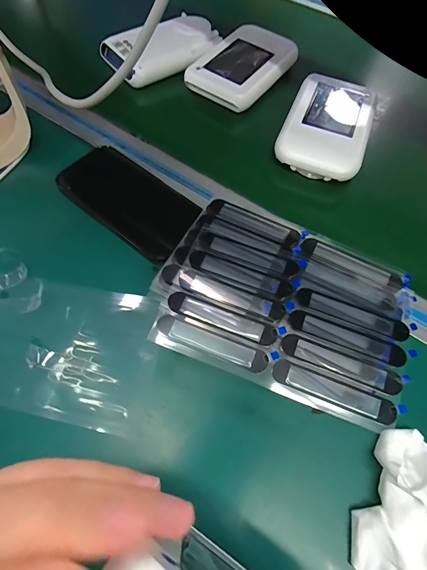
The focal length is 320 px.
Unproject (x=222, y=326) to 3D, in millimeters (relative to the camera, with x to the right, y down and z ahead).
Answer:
(7, 29, 230)

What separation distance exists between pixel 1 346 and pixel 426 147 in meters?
0.836

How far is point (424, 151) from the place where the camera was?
69.8cm

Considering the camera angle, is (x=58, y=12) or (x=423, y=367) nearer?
(x=423, y=367)

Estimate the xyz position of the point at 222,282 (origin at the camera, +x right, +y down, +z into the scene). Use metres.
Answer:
(0.007, -0.002, 0.245)

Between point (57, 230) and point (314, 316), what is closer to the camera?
point (314, 316)

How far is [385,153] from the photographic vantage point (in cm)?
71.9

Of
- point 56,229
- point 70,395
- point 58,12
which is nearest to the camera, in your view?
point 70,395

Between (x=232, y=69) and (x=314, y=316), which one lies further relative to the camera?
(x=232, y=69)

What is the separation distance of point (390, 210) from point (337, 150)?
48.8 centimetres

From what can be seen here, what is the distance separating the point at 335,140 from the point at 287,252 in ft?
0.589

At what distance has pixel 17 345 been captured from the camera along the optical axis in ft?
0.869

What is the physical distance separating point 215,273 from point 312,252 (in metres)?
0.081

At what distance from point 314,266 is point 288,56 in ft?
1.091

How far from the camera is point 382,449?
0.753ft

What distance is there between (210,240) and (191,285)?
42mm

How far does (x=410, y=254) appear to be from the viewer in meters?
0.744

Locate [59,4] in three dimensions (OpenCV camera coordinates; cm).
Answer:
(-40.1, -73.0, 84.4)

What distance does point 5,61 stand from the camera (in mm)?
294

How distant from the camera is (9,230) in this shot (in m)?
0.348

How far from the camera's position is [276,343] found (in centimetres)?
22.3

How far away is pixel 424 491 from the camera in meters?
0.214

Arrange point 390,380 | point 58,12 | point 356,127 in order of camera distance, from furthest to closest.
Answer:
point 58,12 > point 356,127 > point 390,380
